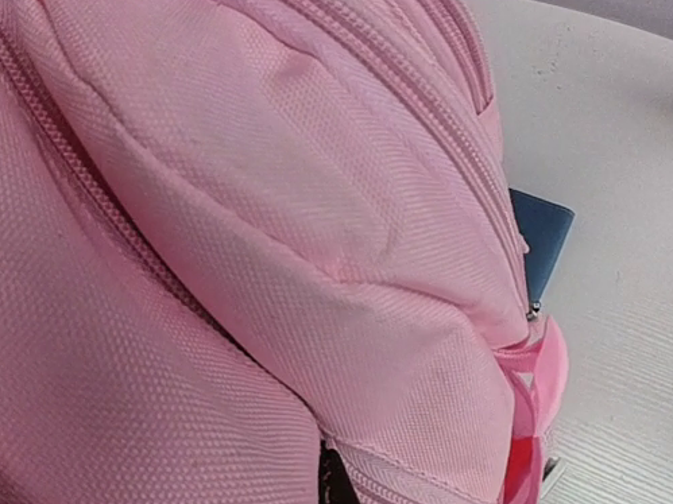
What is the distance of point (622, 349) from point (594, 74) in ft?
1.082

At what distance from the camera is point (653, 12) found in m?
0.466

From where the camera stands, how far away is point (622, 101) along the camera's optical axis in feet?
1.451

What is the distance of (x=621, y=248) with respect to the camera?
0.375 m

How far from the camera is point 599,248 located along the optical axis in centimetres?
38.1

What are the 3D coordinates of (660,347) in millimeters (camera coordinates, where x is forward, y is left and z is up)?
(327, -282, -85)

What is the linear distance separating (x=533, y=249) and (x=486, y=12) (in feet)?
1.229

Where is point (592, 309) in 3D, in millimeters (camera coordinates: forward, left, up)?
(360, -225, -52)

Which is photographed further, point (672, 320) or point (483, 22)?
point (483, 22)

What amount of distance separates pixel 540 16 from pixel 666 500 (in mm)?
584

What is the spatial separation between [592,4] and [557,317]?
0.465 meters

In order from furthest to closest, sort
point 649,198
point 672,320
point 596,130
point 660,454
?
1. point 596,130
2. point 649,198
3. point 672,320
4. point 660,454

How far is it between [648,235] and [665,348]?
0.362 ft

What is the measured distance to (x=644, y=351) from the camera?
330 millimetres

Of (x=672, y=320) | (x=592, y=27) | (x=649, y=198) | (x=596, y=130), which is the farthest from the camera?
(x=592, y=27)

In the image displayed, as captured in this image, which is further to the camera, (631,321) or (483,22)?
(483,22)

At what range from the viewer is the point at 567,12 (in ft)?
1.726

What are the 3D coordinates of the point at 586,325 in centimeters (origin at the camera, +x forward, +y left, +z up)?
(35.6, -21.7, -6.5)

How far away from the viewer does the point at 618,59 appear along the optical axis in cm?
47.0

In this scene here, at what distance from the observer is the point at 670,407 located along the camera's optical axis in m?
0.302

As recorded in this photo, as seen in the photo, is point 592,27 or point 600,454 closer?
point 600,454

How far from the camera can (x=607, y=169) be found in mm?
413

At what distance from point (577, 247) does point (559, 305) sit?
6.1 centimetres
